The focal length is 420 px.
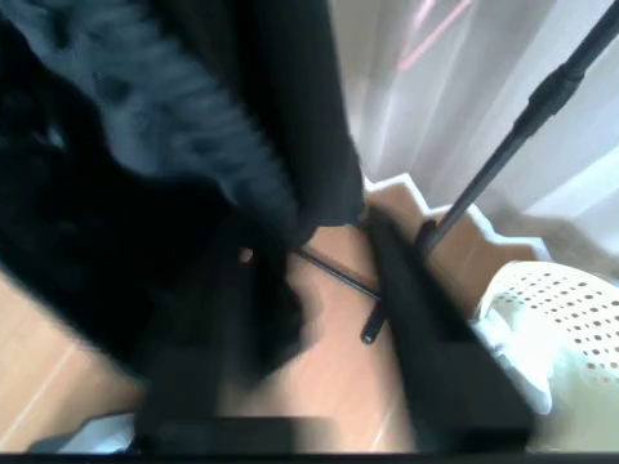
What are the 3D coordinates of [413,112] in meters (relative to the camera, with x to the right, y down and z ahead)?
(0.239, -0.276, 0.987)

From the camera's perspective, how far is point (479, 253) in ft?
4.054

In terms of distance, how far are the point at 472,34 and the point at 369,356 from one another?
2.600 feet

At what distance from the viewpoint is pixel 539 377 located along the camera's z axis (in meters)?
0.859

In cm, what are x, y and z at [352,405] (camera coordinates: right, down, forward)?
(11.1, 45.0, 108.9)

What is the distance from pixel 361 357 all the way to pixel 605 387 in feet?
1.833

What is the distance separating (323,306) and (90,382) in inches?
26.33

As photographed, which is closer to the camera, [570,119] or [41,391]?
[570,119]

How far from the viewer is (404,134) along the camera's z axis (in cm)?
106.4

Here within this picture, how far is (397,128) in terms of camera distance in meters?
1.034

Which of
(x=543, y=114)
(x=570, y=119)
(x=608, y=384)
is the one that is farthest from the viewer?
(x=608, y=384)

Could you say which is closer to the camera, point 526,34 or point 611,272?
point 526,34

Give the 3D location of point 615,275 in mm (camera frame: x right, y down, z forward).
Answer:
(779, 111, 1115)

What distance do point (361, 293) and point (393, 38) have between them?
0.671 metres

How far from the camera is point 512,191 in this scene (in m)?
1.067

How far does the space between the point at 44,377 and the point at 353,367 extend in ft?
2.779

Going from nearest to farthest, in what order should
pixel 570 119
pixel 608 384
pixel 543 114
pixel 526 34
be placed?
pixel 543 114
pixel 526 34
pixel 570 119
pixel 608 384

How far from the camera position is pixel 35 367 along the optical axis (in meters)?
1.091

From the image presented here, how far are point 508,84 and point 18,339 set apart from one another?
135.6 cm

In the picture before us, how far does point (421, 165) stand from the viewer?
1.181 metres

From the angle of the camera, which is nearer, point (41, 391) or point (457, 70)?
point (457, 70)

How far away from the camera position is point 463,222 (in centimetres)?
127.0

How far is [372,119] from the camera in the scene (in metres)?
1.041
